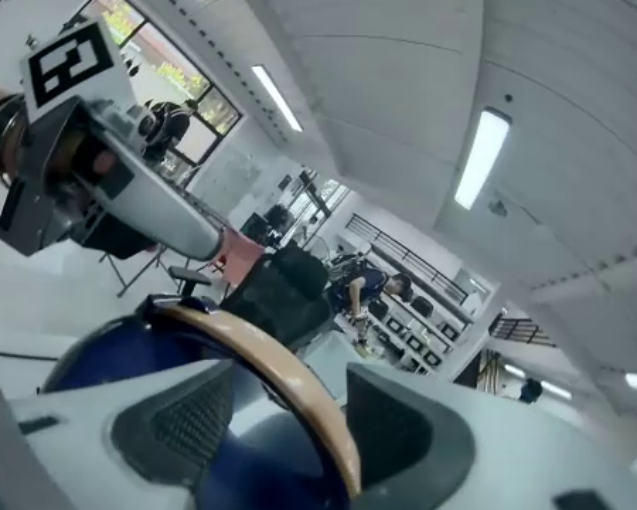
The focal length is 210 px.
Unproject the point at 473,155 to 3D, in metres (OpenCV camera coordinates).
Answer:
(1.170, -0.737, 1.363)

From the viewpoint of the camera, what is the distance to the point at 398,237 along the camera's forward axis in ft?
24.991

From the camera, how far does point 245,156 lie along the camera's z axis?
416.7 cm

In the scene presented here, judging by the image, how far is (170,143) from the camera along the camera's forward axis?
1859 millimetres

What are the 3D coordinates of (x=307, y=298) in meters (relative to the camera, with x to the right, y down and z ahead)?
(-0.052, 0.218, 1.063)

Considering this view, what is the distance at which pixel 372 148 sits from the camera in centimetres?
271.4

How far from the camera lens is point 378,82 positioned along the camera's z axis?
1.693 meters

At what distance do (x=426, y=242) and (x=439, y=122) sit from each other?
664.8cm

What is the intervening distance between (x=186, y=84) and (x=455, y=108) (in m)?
3.916

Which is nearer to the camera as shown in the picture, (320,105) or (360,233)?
(320,105)

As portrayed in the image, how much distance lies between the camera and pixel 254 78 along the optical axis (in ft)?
9.117

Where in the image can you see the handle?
(286, 387)

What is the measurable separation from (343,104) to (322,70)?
0.475 m

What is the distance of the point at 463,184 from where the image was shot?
1702 mm

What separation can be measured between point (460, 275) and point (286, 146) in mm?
7290

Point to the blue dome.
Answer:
[118, 353]

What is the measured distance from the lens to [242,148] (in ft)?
13.193

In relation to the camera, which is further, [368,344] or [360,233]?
[360,233]

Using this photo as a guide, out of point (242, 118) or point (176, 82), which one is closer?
point (176, 82)
